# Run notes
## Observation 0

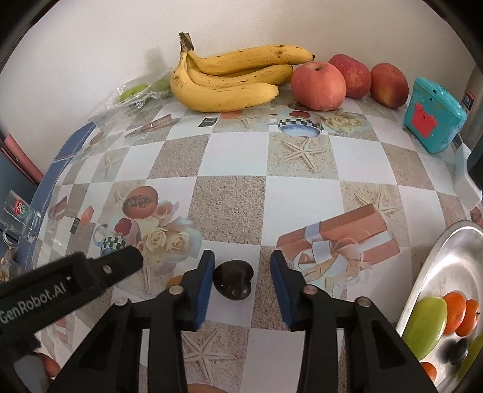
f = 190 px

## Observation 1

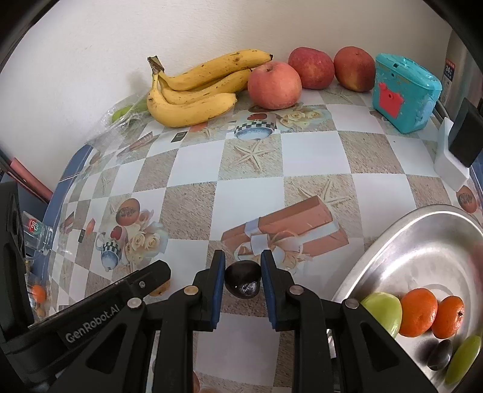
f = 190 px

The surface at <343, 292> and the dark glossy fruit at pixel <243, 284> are 6 cm apart.
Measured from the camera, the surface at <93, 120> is 40 cm away.
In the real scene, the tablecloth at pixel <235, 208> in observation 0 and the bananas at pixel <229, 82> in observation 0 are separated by 19 cm, point to point.
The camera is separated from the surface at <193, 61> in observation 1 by 28 cm.
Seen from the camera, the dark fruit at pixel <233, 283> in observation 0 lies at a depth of 11 cm.
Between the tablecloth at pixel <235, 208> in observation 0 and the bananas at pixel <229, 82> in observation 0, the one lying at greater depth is the bananas.
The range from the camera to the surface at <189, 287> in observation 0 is 8 cm.
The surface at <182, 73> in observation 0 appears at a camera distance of 22 cm.
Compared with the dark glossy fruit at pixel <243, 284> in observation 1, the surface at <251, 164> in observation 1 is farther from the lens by 8 cm.
